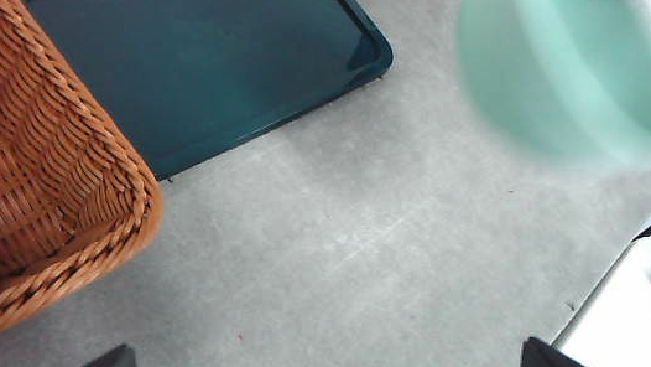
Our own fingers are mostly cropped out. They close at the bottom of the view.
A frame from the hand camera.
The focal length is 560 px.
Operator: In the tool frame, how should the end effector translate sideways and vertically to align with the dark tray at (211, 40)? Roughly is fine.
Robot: 91 mm to the left and 50 mm up
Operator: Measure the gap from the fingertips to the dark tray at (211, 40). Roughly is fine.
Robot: about 354 mm
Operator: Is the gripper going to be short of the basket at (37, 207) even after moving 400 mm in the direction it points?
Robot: no
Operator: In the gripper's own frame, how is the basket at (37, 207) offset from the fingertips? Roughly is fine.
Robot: 164 mm to the left, 32 mm down and 191 mm forward
